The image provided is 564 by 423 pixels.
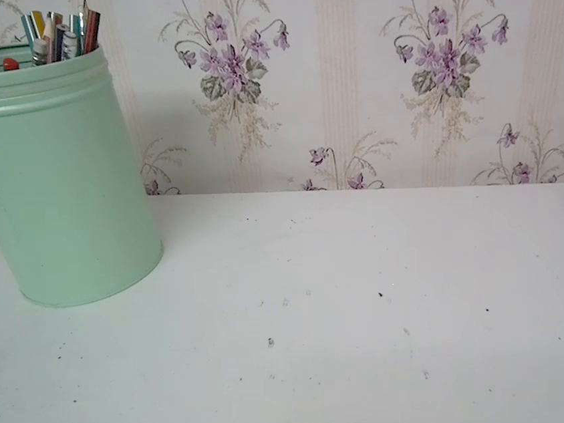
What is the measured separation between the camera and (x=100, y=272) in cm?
36.5

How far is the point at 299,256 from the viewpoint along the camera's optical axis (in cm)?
38.5

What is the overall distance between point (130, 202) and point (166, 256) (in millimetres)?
60

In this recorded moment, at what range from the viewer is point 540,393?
0.235m

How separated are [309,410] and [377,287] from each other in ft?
0.376

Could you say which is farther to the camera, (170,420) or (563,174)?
(563,174)

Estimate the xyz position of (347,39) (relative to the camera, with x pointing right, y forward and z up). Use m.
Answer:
(0.070, 0.460, 0.160)

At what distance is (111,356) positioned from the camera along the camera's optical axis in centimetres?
31.6

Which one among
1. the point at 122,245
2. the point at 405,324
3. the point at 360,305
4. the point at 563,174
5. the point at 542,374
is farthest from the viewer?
the point at 563,174

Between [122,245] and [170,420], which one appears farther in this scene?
[122,245]

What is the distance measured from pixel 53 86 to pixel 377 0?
0.950ft

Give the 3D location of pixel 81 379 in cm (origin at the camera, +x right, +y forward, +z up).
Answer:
(-11.9, 30.2, -9.8)

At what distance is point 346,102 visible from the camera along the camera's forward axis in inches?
19.12

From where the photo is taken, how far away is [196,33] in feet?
1.578

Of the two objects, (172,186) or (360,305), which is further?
(172,186)

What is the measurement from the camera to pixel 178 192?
1.818 ft

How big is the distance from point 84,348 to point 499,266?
12.12 inches

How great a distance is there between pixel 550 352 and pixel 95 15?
0.366 meters

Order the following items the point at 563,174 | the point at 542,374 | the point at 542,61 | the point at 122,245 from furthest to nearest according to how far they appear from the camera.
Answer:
the point at 563,174
the point at 542,61
the point at 122,245
the point at 542,374

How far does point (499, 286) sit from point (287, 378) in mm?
174

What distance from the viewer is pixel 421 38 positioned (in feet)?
1.471

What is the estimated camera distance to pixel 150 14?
18.95 inches

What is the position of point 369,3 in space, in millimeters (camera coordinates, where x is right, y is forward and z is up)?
(89, 442, 188)
